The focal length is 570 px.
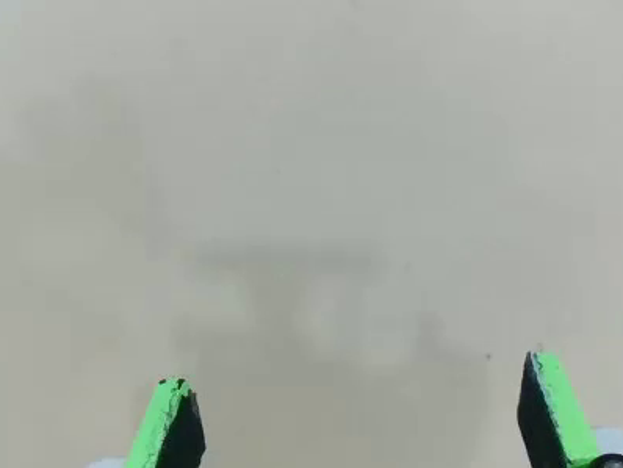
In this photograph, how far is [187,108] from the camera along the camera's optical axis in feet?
0.847

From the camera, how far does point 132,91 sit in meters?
0.257

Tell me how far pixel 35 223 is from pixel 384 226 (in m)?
0.162

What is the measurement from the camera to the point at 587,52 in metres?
0.294

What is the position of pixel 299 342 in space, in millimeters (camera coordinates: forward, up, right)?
(248, -48, -5)

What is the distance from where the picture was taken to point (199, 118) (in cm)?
25.8

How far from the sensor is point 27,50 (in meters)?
0.253

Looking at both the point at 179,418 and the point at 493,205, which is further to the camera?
the point at 493,205

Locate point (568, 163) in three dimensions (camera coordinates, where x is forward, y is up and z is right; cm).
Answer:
(28.1, 3.8, 13.7)

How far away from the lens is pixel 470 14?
284 mm

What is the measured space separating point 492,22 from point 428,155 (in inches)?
3.55

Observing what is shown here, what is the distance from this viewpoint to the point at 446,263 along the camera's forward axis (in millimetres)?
263

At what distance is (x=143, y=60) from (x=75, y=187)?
0.228 ft

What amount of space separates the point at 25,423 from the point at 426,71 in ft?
0.839

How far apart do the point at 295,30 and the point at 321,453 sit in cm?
20.1

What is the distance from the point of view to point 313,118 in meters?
0.265

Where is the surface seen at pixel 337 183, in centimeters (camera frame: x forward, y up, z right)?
(26.2, 2.3, 1.2)

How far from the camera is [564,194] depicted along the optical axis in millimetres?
278

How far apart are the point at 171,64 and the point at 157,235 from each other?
0.274ft

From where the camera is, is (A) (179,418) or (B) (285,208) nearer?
(A) (179,418)

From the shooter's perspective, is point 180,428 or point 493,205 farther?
point 493,205
